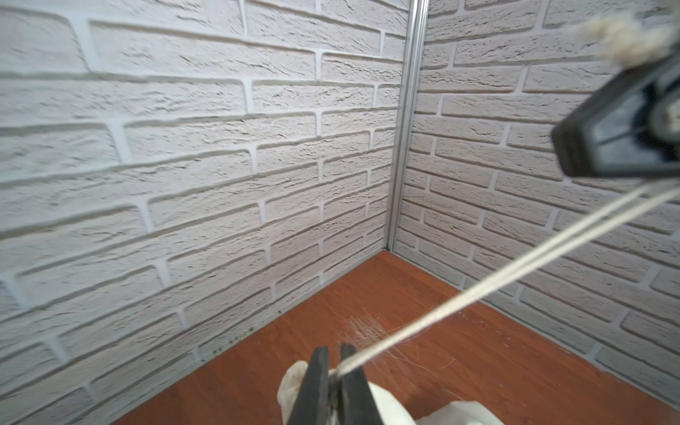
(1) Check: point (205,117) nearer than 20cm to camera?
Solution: Nope
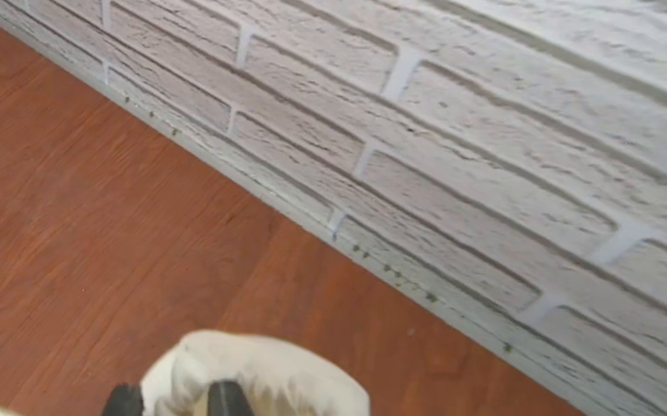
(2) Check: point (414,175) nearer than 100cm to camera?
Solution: Yep
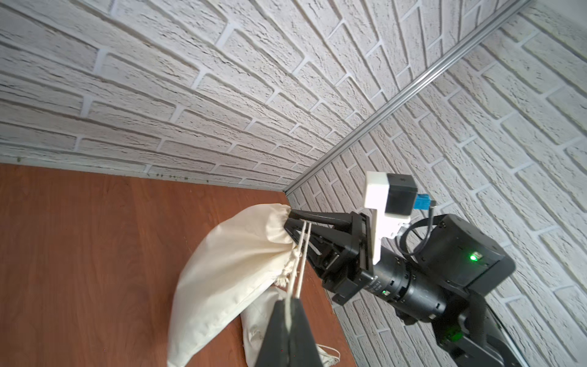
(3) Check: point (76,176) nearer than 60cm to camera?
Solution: Yep
